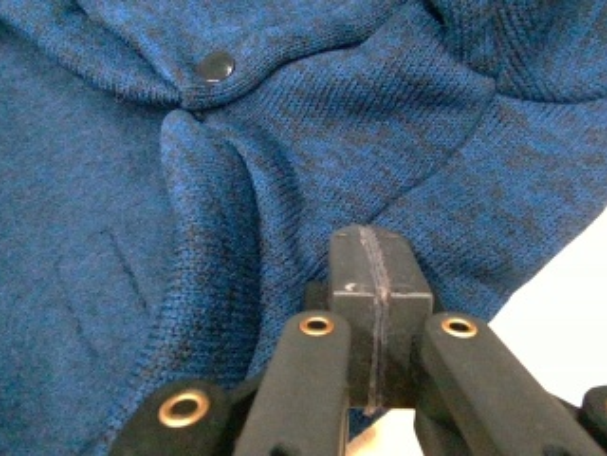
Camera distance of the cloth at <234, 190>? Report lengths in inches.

3.7 inches or so.

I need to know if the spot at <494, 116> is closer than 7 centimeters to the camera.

No.

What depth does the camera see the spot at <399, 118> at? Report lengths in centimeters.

It's 10.7 centimeters away.

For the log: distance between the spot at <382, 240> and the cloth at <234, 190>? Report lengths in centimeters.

~3.5 centimeters

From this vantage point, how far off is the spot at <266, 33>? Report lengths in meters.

About 0.128 meters.

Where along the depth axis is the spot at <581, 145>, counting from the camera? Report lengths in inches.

It's 4.6 inches away.

